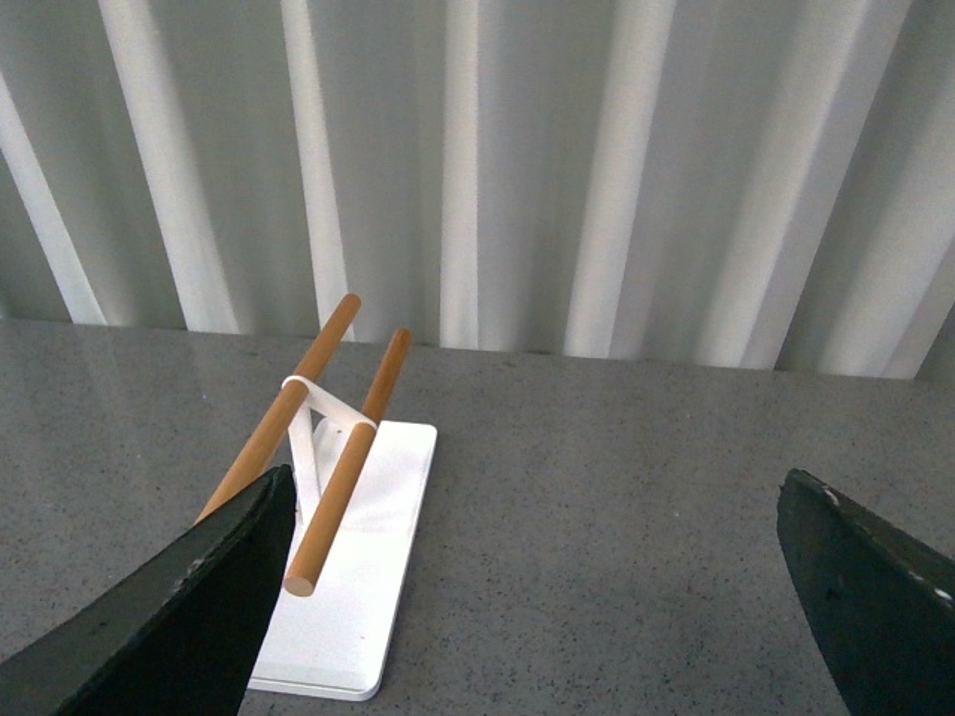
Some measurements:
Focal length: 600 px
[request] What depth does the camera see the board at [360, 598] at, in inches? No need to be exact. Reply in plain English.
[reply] Maybe 16 in.
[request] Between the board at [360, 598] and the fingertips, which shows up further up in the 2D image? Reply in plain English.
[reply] In the 2D image, the fingertips appear further up.
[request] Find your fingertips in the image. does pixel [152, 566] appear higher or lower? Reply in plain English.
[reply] In the image, pixel [152, 566] appears lower than the fingertips.
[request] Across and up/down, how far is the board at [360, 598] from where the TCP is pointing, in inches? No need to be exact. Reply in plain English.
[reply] 3 in to the left and 10 in down to line up with the board at [360, 598].
